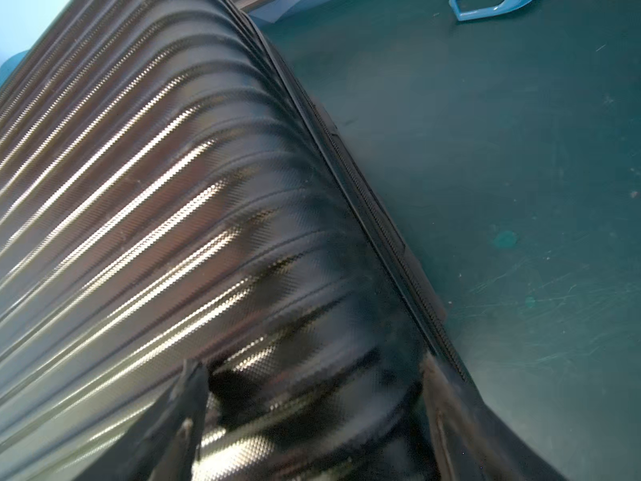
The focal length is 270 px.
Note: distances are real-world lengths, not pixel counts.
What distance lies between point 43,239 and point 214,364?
0.120 m

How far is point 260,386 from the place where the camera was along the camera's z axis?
89 millimetres

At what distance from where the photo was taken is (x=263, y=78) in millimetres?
125

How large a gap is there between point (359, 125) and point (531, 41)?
0.170 meters

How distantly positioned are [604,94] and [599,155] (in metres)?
0.050

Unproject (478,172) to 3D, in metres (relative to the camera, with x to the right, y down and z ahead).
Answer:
(0.150, -0.061, 0.267)

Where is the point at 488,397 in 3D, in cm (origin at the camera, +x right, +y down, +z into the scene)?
(14.6, 12.8, 24.8)

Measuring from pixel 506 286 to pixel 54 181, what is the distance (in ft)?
1.089

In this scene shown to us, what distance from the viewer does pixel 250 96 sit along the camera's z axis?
11.3cm

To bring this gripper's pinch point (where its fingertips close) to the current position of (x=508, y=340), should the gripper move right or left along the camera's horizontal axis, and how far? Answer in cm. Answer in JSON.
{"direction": "right", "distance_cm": 16.7}

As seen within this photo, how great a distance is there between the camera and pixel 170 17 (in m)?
0.119

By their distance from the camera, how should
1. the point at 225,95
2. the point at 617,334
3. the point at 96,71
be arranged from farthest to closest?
the point at 617,334
the point at 96,71
the point at 225,95

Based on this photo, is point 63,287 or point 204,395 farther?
point 63,287

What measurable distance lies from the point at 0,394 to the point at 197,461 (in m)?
0.137

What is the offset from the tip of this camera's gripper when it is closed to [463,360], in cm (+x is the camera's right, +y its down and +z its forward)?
(13.4, 5.3, 15.9)

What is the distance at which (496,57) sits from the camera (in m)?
0.271

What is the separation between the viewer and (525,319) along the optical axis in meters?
0.243

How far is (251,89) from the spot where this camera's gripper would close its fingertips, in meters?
0.115

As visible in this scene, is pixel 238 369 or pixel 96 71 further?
pixel 96 71

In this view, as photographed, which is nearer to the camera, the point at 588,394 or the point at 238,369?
the point at 238,369

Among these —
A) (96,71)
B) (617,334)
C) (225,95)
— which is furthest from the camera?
(617,334)

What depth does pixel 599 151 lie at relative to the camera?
0.238 m

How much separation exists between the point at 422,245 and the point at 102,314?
0.257 m

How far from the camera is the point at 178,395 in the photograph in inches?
3.20

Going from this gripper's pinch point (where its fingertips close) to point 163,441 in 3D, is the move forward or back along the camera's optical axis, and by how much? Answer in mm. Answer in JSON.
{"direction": "back", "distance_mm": 24}

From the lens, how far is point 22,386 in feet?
0.423

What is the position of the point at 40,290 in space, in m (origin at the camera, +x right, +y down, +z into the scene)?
(-0.144, 0.024, 0.130)
